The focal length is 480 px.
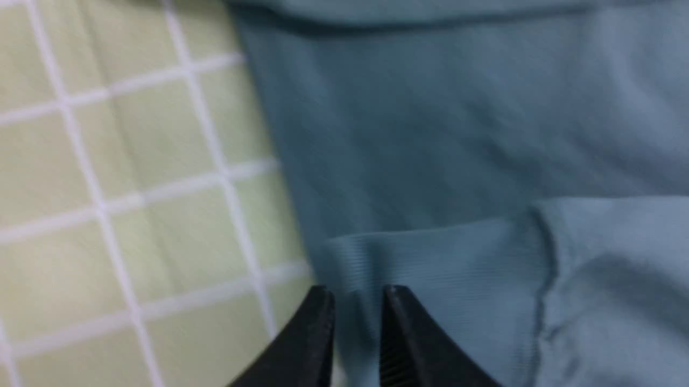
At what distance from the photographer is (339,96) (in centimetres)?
17.9

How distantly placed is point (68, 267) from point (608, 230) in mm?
191

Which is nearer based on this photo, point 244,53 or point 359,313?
point 359,313

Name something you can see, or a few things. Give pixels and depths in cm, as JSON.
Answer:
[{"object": "cuff", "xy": [430, 258], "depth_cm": 16.2}]

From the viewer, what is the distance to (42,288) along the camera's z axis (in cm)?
17.9

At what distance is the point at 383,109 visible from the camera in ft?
0.589

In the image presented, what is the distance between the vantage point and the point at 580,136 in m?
0.181

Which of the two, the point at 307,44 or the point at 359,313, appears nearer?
the point at 359,313

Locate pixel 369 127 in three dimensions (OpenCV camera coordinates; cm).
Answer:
(0.8, -2.7, 17.9)

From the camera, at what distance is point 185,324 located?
0.181 metres

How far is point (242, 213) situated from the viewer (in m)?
0.181

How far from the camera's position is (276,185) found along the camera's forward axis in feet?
0.594

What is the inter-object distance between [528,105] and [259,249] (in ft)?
0.372

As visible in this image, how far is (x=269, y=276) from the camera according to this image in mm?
181

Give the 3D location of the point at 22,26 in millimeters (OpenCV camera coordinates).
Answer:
(-120, -64, 180)

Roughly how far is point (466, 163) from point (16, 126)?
166 mm

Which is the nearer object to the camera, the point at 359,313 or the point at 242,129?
the point at 359,313

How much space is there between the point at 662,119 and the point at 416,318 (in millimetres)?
144
